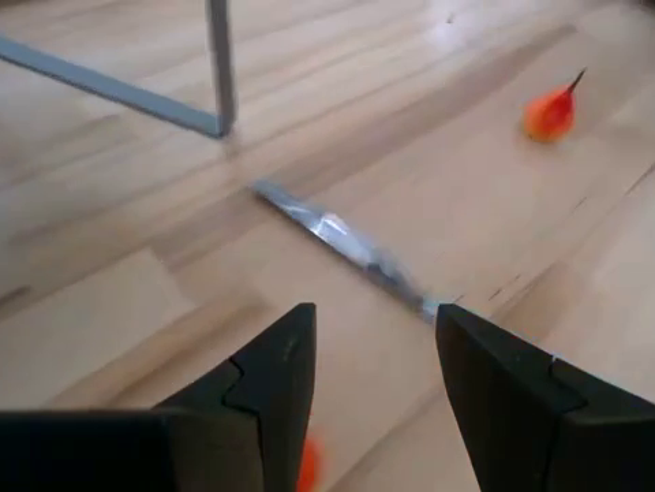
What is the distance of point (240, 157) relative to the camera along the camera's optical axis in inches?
10.03

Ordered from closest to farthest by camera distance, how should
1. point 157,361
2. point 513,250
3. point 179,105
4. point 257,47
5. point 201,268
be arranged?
point 157,361 < point 201,268 < point 513,250 < point 179,105 < point 257,47

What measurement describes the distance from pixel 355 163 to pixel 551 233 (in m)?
0.121

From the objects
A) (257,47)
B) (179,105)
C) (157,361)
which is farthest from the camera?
(257,47)

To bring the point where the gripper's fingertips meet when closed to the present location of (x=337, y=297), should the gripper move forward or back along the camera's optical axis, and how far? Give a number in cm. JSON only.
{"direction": "forward", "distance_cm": 10.1}

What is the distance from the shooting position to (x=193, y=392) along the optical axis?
0.064 m

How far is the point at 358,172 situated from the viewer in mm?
259

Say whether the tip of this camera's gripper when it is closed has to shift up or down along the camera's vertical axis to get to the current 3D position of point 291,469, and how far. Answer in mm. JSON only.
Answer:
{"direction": "down", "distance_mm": 20}

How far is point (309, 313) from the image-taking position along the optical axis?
10.0 centimetres

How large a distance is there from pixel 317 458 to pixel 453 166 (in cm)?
18.7

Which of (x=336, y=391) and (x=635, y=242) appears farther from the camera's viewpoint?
(x=635, y=242)

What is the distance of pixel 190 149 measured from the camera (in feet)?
0.831

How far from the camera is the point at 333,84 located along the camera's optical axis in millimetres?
306

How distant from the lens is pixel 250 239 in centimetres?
22.3

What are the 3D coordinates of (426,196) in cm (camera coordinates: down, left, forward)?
(-2.9, -5.7, 25.5)

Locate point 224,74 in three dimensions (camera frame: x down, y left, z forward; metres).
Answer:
(-0.089, 0.053, 0.231)

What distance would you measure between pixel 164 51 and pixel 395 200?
0.629 ft

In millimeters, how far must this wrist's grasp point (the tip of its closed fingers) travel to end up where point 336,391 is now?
85

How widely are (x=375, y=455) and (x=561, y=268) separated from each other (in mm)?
144

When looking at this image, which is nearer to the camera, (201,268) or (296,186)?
(201,268)

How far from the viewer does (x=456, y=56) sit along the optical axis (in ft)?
1.140

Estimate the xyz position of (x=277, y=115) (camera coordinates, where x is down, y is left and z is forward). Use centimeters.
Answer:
(-8.2, 3.1, 27.9)

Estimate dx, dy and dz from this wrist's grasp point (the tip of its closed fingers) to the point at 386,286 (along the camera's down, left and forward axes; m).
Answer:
(0.000, -0.016, 0.106)

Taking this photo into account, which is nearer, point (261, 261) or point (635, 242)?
point (261, 261)

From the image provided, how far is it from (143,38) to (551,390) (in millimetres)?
337

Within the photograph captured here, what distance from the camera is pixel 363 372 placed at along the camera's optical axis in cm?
19.0

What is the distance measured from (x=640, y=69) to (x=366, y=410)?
0.392 meters
